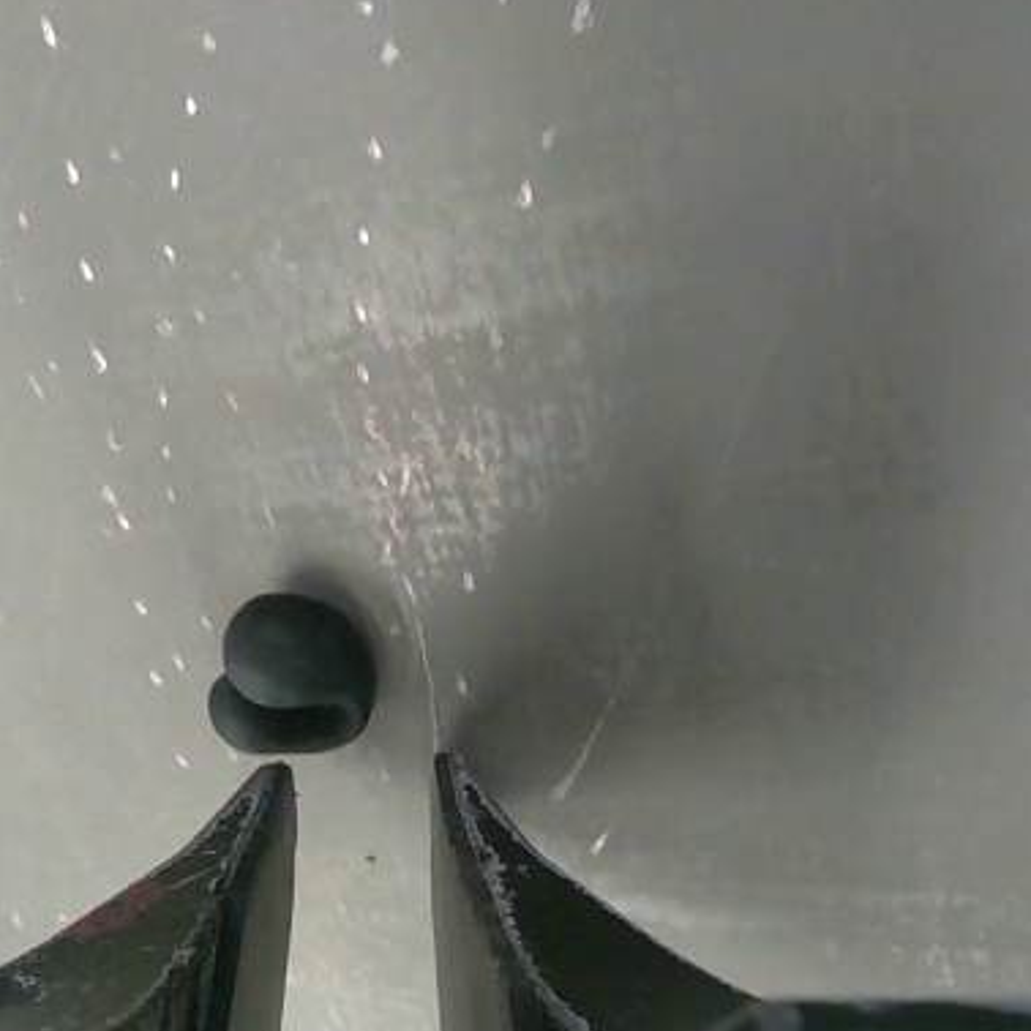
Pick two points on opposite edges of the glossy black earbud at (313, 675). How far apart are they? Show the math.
Actual size ≈ 2.0 cm
Endpoints: (225, 675), (375, 675)
Size in the image = 375 − 225 = 150 px
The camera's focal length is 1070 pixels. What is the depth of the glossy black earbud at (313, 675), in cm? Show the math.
Distance from the camera = focal length × actual size / size in the image = 1070 × 2.0 / 150 = 14.3 cm
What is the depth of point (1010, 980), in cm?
12.3
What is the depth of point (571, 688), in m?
0.13
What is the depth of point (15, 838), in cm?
21.8
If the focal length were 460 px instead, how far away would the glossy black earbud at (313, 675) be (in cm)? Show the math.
Distance from the camera = focal length × actual size / size in the image = 460 × 2.0 / 150 = 6.1 cm
